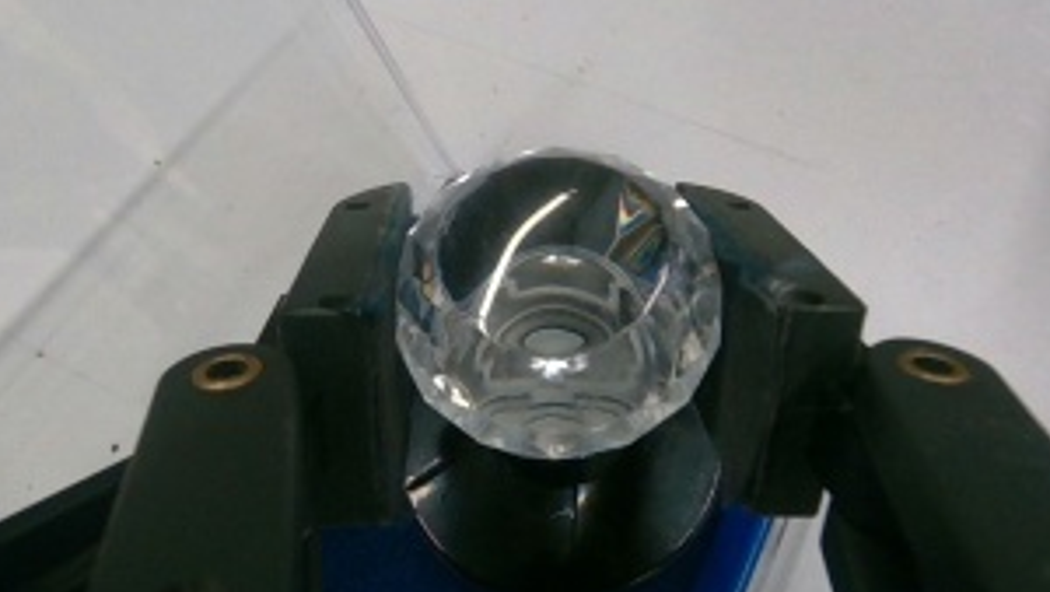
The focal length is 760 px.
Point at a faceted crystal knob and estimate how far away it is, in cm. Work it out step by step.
Location: (593, 369)
Edge pixels: (400, 304), (719, 304)
Size in the image = 719 − 400 = 319 px
Real size ≈ 3.6 cm
Distance from the camera = focal length × real size / size in the image = 760 × 3.6 / 319 = 8.6 cm
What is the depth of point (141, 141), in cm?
19.1
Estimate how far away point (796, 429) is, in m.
0.08
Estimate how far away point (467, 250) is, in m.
0.08
